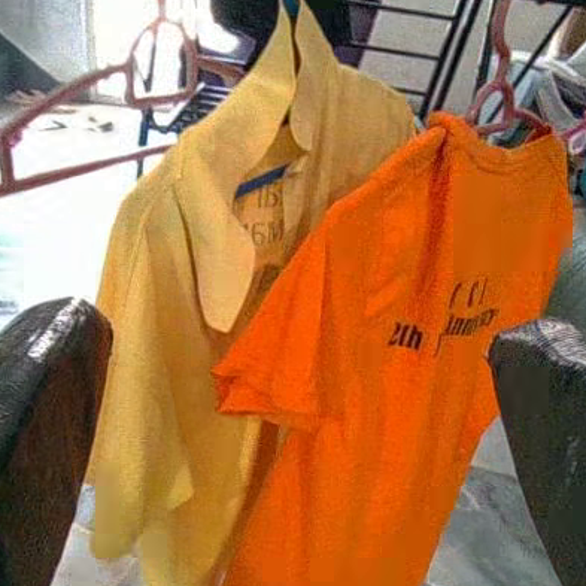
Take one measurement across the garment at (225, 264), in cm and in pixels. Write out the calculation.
Actual size ≈ 43.8 cm
Edges: (100, 555), (323, 39)
Size in the image = √((323 − 100)² + (555 − 39)²) = 562 px
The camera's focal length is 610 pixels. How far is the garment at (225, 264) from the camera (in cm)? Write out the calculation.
Depth = focal length × actual size ÷ size in the image = 610 × 43.8 ÷ 562 = 47.5 cm
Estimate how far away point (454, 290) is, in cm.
51.5
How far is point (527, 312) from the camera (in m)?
0.63
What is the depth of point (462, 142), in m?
0.44
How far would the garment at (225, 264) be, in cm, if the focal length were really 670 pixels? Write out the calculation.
Depth = focal length × actual size ÷ size in the image = 670 × 43.8 ÷ 562 = 52.2 cm
